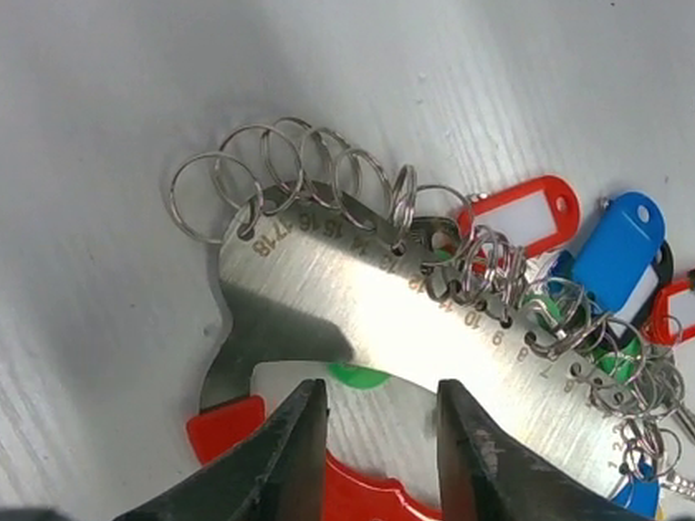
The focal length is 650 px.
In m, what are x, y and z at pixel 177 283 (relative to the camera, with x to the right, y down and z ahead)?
(-0.041, 0.006, 0.161)

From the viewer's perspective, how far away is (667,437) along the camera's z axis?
0.223 metres

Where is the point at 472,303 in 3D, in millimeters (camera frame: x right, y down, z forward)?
(36, 13, 185)

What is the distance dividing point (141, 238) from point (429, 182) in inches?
3.15

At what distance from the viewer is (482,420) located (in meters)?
0.110

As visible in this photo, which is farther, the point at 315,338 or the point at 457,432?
the point at 315,338

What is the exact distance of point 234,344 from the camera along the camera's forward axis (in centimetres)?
16.5

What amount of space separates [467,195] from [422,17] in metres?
0.052

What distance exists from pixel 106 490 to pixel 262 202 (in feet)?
0.261

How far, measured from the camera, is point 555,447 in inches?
7.78

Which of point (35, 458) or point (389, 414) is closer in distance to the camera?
point (35, 458)

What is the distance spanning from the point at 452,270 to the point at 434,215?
17 mm

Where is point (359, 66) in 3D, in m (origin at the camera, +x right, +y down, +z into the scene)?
(0.004, -0.052, 0.180)

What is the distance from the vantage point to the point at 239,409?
0.163 metres

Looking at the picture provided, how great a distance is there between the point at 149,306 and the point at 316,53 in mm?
78

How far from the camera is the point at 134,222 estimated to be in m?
0.157

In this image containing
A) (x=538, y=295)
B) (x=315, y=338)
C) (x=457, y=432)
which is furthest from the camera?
(x=538, y=295)

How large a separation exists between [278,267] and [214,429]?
4.4cm

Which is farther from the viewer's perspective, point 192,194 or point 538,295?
point 538,295

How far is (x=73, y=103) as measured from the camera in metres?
0.153

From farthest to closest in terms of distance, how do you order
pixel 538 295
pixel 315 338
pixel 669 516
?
pixel 669 516 > pixel 538 295 > pixel 315 338

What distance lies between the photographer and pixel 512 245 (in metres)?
0.194

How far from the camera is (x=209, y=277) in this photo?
6.46 inches
